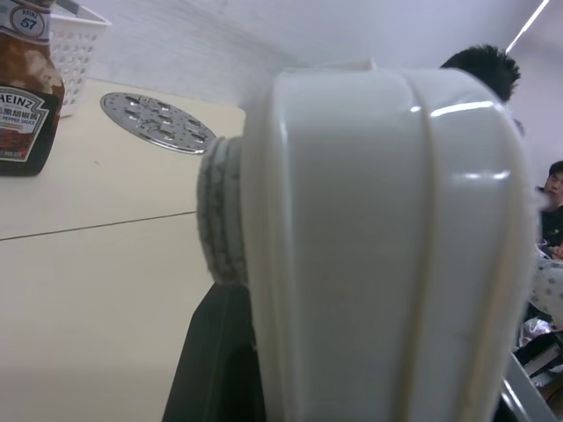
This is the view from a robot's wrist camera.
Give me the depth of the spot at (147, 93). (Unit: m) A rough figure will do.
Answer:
about 0.64 metres
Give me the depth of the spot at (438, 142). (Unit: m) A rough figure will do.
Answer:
about 0.05 metres
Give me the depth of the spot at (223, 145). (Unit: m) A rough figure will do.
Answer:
about 0.06 metres
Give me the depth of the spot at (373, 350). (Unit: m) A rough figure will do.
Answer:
about 0.06 metres
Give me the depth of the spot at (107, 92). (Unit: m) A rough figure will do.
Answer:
about 0.55 metres
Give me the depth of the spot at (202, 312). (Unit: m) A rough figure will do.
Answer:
about 0.07 metres
